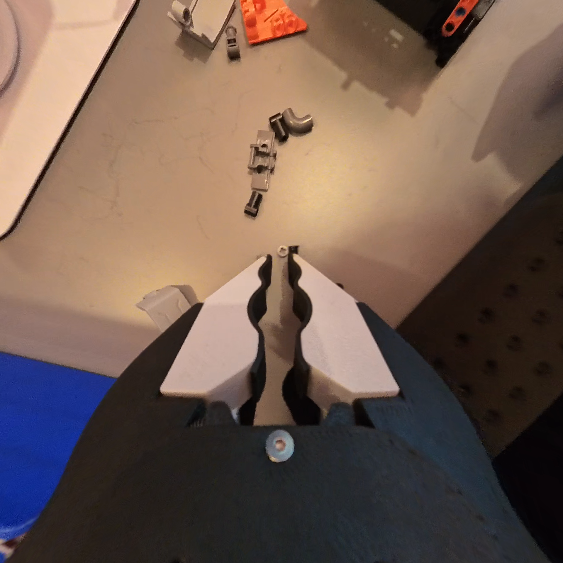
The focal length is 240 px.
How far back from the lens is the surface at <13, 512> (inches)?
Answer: 3.0 inches.
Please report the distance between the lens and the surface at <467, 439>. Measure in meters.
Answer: 0.054 meters.
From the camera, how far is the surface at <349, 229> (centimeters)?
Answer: 16.4 centimeters.
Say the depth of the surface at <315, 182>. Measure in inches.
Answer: 6.4 inches.
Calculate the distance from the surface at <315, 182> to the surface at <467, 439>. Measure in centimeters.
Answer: 15.1 centimeters.
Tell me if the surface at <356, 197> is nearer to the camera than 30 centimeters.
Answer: Yes.
